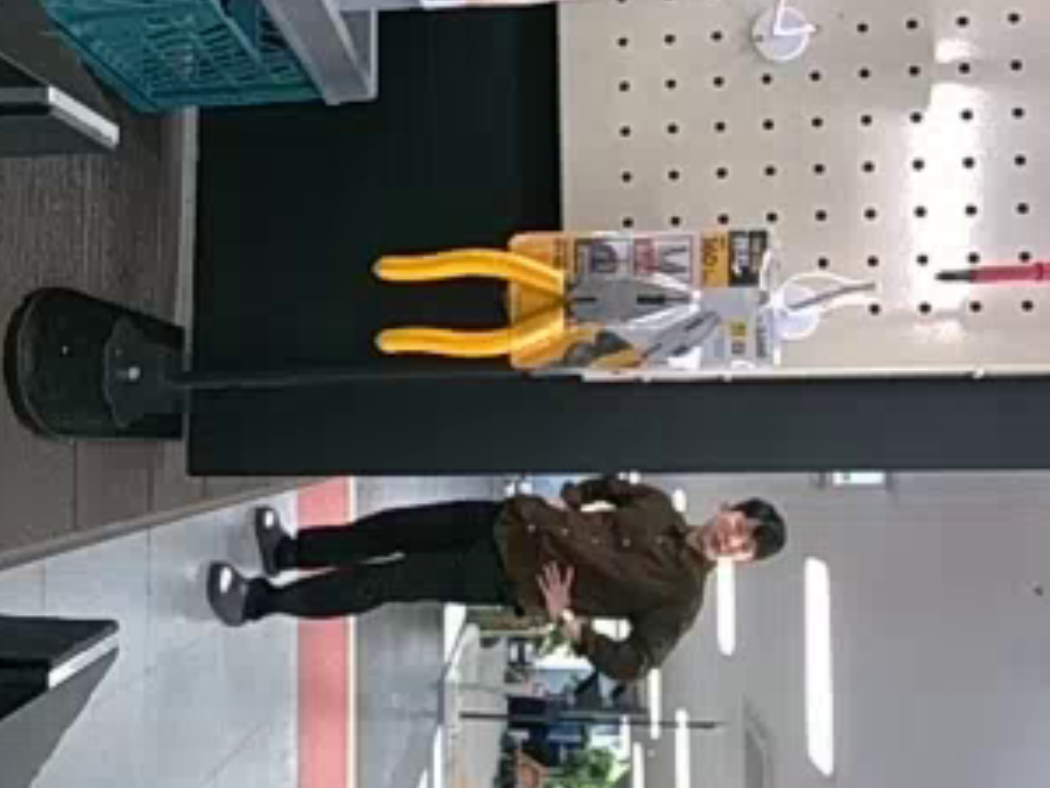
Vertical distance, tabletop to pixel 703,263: 33.4 cm
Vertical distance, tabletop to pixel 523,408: 24.1 cm
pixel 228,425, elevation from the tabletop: 3.0 cm
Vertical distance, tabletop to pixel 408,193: 16.2 cm
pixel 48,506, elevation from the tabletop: 0.0 cm
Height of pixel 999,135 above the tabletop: 52.4 cm
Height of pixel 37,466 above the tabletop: 0.0 cm
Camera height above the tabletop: 25.9 cm
